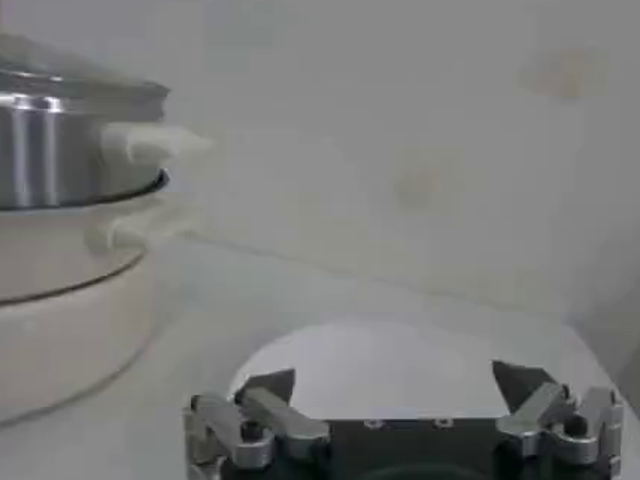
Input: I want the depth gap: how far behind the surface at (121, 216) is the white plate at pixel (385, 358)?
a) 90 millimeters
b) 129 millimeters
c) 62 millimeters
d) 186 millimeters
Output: b)
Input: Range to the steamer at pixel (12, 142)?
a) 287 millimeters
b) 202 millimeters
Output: a)
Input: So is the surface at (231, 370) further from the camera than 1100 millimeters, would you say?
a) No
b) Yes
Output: a)
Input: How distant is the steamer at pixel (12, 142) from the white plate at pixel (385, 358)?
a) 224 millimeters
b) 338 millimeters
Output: b)
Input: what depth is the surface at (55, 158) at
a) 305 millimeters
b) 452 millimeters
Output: a)
